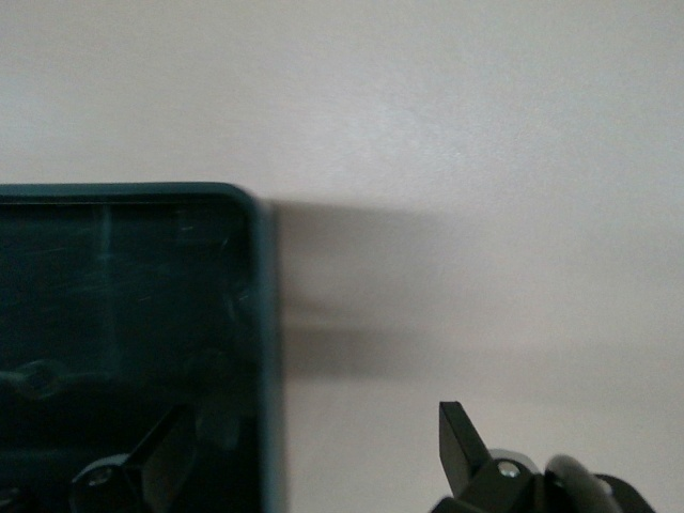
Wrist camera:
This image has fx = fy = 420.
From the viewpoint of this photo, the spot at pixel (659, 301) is 10 in away.
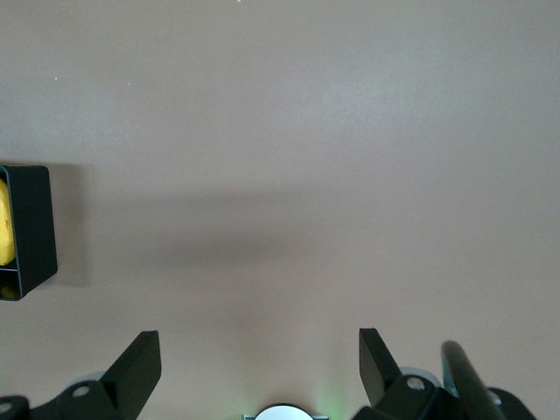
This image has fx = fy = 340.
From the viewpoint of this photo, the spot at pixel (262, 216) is 25 in away.
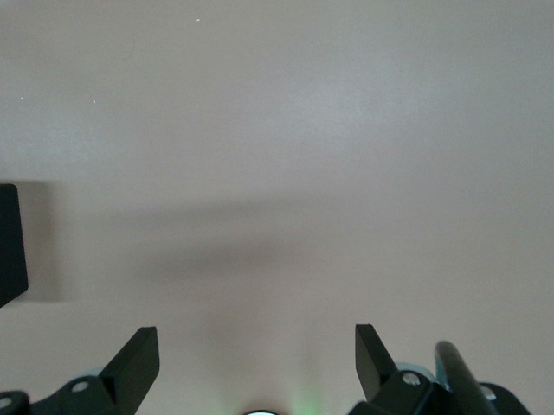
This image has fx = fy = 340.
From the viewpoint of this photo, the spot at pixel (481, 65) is 22 in away.
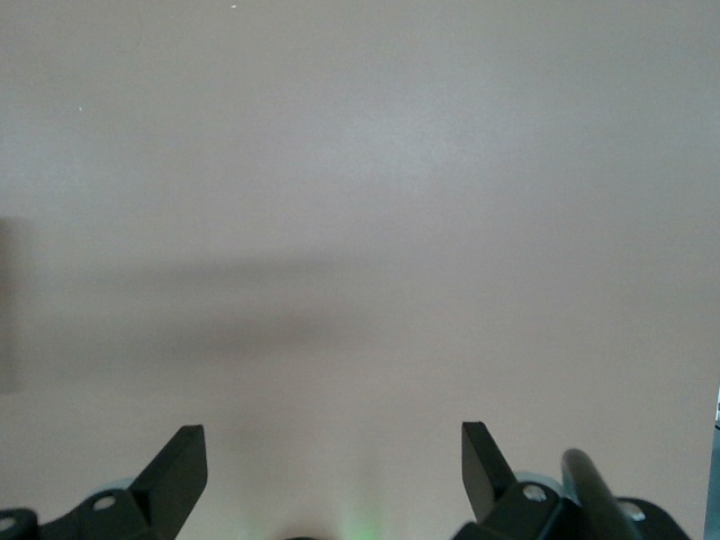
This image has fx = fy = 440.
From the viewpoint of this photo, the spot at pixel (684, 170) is 24 in away.
